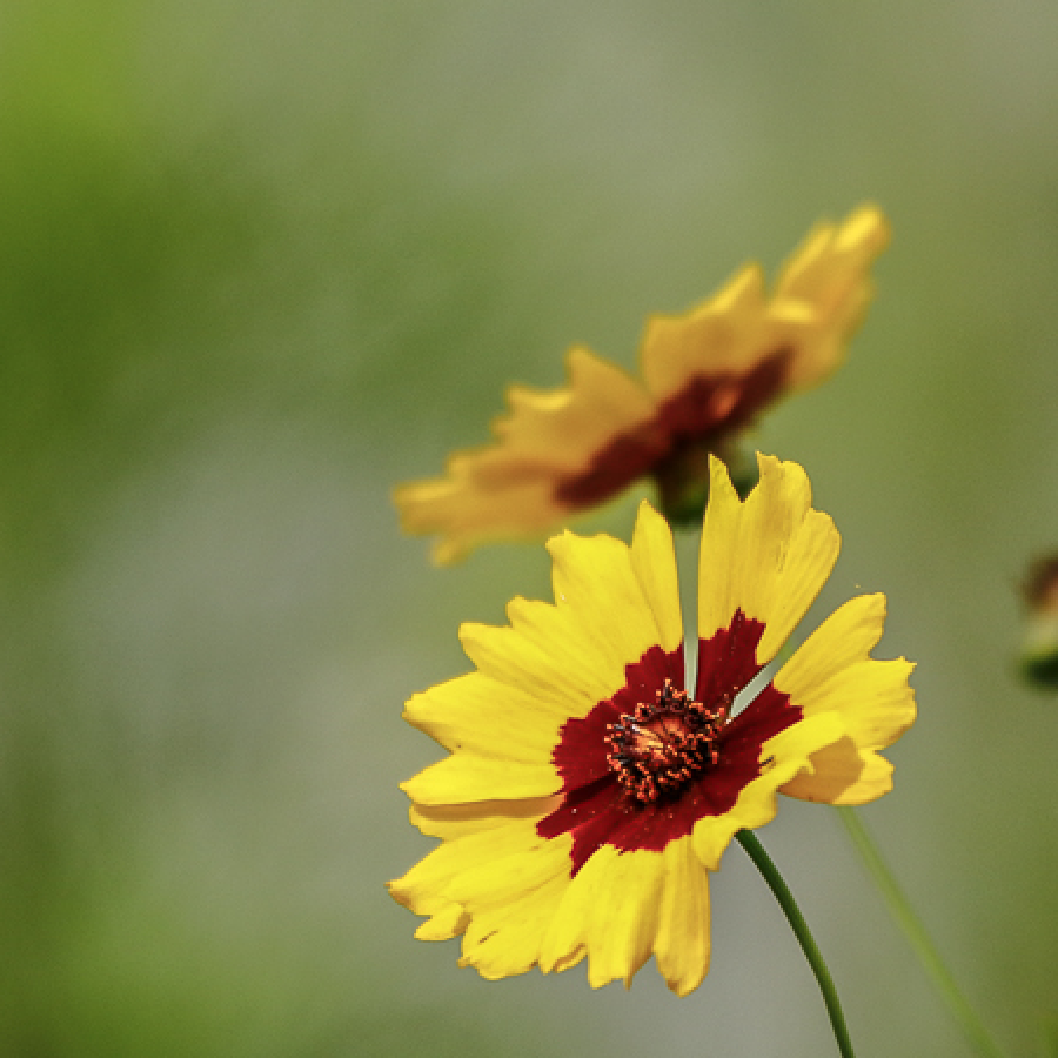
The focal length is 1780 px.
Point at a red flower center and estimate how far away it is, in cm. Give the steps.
Pixel: (678, 433)
Endpoints: (563, 504), (788, 365)
Apparent size = √((788 − 563)² + (504 − 365)²) = 264 px
True size ≈ 1.8 cm
Distance from the camera = focal length × true size / apparent size = 1780 × 1.8 / 264 = 12.1 cm
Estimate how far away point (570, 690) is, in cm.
9.9
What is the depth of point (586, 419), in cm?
11.5
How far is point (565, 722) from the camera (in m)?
0.100
